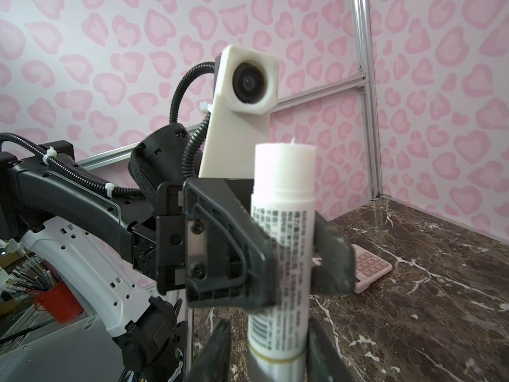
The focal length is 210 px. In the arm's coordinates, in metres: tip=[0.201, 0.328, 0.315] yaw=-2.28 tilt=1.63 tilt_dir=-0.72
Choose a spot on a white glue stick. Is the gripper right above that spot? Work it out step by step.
White glue stick: pixel (281, 215)
Going straight down, the gripper lands at: (263, 313)
Error right in the image ≈ 0.020 m
Error up in the image ≈ -0.002 m
Image right, in the arm's axes = (cos(yaw), sin(yaw)) = (cos(-2.28), sin(-2.28)) = (-0.651, -0.759)
Image up, in the arm's axes = (-sin(yaw), cos(yaw)) = (0.759, -0.651)
Move = error right × image right + error up × image up = 0.020 × (-0.651, -0.759) + (-0.002) × (0.759, -0.651) = (-0.015, -0.014) m
New position = tip + move = (0.201, 0.328) + (-0.015, -0.014) = (0.186, 0.314) m
Length of the move = √((-0.015)² + (-0.014)²) = 0.021 m
Lined up (within 0.02 m)? 0.021 ≥ 0.02, so no
